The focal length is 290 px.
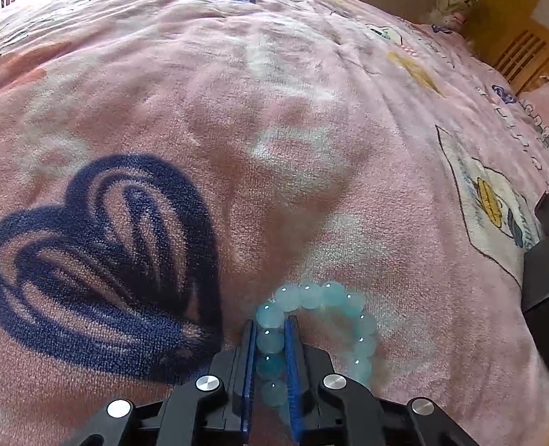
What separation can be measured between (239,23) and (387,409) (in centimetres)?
42.3

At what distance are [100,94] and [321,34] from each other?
0.340 meters

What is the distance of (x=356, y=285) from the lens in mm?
133

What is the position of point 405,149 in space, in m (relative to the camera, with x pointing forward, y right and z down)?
(0.203, 0.102, -0.060)

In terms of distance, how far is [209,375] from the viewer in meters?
0.078

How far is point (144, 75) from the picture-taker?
0.182m

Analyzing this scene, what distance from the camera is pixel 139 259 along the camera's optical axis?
4.33 inches

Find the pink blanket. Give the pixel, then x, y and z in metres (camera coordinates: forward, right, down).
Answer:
[269,127], at (0.176, -0.003, -0.061)

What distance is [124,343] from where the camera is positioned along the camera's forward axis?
9.1 cm

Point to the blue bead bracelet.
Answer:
(318, 336)

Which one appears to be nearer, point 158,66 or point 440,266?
point 440,266

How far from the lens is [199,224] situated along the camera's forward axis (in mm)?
127

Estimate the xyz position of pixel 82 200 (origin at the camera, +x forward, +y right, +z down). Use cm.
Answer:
(11.5, -9.1, -1.4)

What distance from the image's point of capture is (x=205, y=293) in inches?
4.48

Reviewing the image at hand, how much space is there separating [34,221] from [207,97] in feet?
0.435

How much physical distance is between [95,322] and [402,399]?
14.2 centimetres

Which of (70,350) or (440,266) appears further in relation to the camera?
(440,266)

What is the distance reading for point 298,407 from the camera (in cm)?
6.6

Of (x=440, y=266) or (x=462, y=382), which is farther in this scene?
(x=440, y=266)
